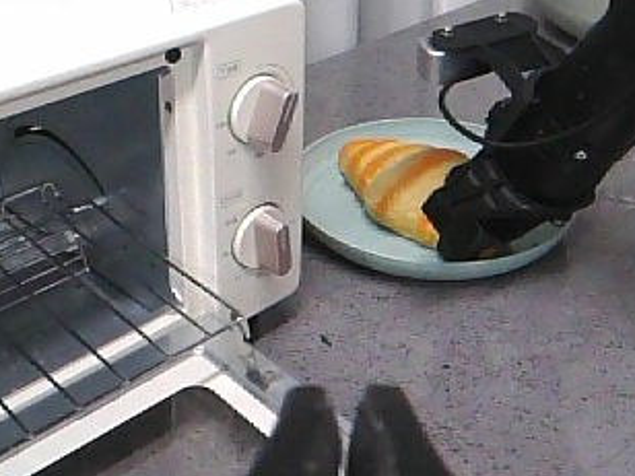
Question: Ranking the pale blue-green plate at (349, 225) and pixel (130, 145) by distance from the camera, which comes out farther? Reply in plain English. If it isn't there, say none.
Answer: The pale blue-green plate at (349, 225) lies farther out.

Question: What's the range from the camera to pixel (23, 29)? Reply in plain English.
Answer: It's 433 mm away.

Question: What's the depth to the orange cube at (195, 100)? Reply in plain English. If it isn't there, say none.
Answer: none

